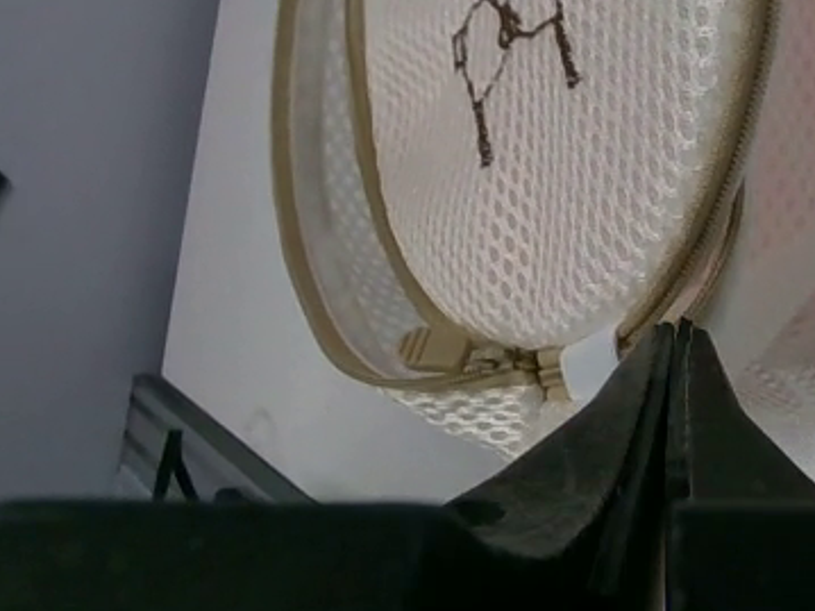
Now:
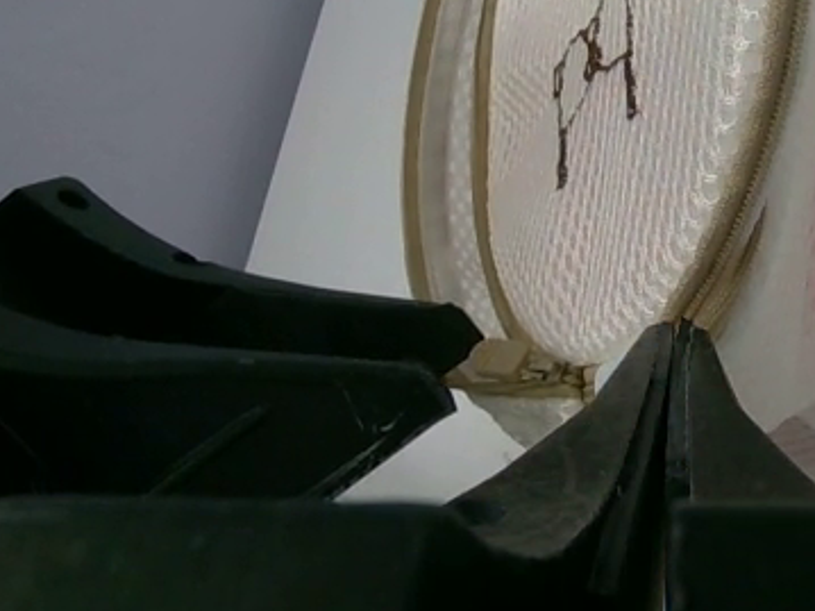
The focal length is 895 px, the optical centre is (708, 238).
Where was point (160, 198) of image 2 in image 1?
[76, 190]
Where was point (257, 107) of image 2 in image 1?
[169, 84]
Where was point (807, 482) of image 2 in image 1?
on the gripper
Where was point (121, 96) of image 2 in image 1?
[16, 85]
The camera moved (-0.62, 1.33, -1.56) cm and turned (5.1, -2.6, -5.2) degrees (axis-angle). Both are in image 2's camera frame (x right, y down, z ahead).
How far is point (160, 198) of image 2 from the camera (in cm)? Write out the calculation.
In image 1: (76, 190)
Lens distortion: too large to triangulate
Depth: about 68.3 cm
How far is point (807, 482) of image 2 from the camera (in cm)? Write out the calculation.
In image 1: it moves with the camera, so can't triangulate
Depth: about 8.5 cm
